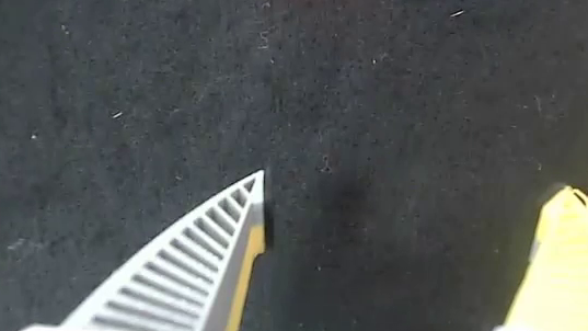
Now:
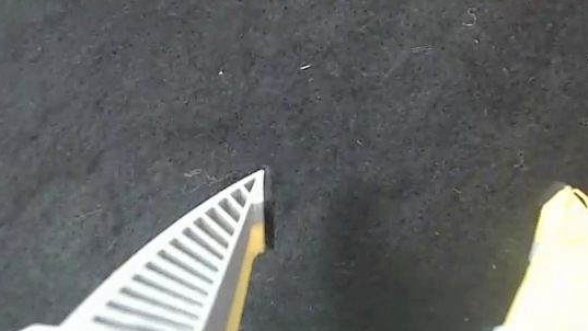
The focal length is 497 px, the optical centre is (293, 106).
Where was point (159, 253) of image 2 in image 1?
on the gripper
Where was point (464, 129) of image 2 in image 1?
[274, 145]
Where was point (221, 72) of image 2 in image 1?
[34, 136]
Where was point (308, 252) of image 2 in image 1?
hidden
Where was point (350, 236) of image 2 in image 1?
hidden
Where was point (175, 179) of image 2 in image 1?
[0, 253]
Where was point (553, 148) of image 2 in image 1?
[353, 147]
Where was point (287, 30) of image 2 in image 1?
[95, 81]
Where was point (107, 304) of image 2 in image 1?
on the gripper
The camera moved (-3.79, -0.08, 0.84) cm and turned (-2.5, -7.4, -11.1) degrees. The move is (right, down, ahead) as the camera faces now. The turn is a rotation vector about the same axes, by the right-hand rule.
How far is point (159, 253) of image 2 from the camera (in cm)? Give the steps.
In image 1: it moves with the camera, so can't triangulate
Depth by eye ≈ 9.8 cm
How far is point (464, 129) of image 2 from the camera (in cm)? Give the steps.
In image 1: (274, 145)
Lens distortion: small
Corrected for the turn = (274, 145) rotated by (2.5, 7.4, 11.1) degrees = (333, 125)
Disparity in x = 333 − 464 = -131 px
Pixels from centre = 333 − 293 = 40 px
Depth = (focal length × move right − pixels from centre × move ahead) / disparity = (497 × (-3.79) − 40 × 0.84) / (-131) = (-1883.63 − 33.6) / (-131) = -1917.23 / (-131) = 14.6 cm
